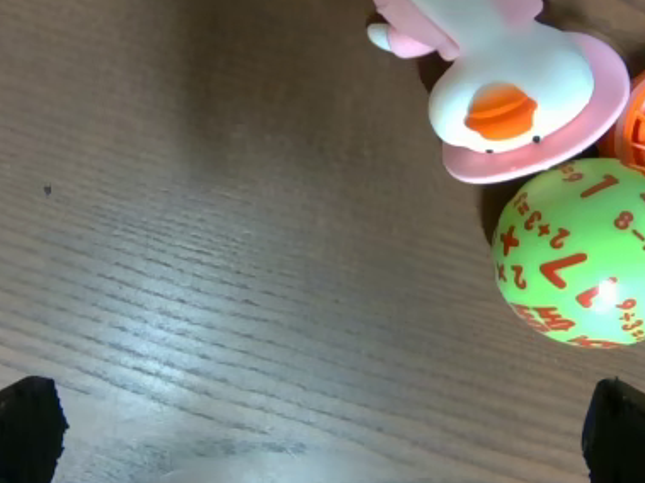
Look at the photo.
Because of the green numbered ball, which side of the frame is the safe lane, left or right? Left.
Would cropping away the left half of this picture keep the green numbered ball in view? Yes.
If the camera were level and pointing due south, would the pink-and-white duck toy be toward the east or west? West.
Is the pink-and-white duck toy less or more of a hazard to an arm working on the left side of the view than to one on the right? Less.
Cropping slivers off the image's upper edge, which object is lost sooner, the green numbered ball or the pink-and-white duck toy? The pink-and-white duck toy.
